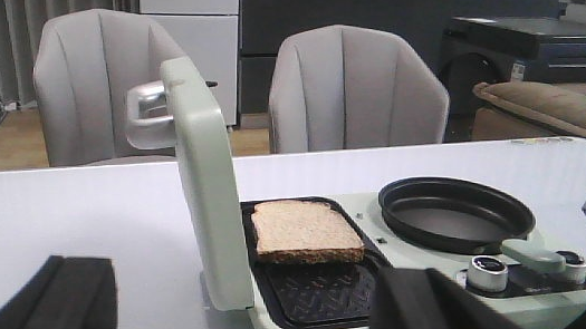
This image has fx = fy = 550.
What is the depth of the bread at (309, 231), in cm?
56.7
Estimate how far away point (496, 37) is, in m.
2.136
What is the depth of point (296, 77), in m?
1.415
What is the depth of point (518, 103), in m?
1.752
